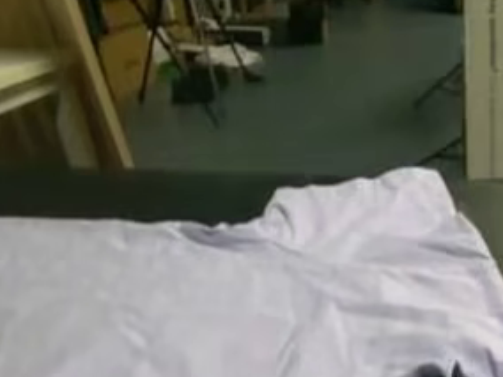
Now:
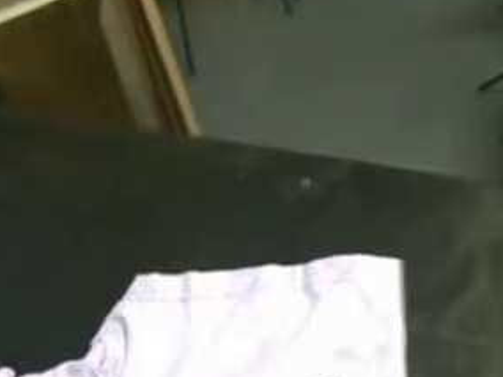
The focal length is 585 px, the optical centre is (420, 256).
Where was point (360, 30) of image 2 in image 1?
[285, 137]
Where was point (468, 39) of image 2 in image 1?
[385, 137]
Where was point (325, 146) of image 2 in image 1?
hidden
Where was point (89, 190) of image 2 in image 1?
[112, 206]
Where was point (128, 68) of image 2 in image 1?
[83, 164]
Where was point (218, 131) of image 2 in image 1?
hidden
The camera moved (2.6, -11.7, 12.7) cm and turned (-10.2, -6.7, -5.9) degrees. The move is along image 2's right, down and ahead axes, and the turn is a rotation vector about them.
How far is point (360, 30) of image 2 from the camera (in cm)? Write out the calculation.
Same point in image 1: (285, 137)
Lens distortion: small
With the camera's turn undone = (285, 137) rotated by (10.2, 6.7, 5.9) degrees = (369, 16)
Parallax in y = 16 - 30 = -14 px
Pixels from centre = 16 - 256 = -240 px
Depth = (focal length · move down - pixels from centre · move ahead) / parallax = (585 · (-11.7) - (-240) · 12.7) / (-14) = (-6844.5 - (-3048)) / (-14) = -3796.5 / (-14) = 271.2 cm
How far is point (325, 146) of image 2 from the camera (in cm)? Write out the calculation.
Same point in image 1: hidden, so can't triangulate
Depth ≈ 199.3 cm
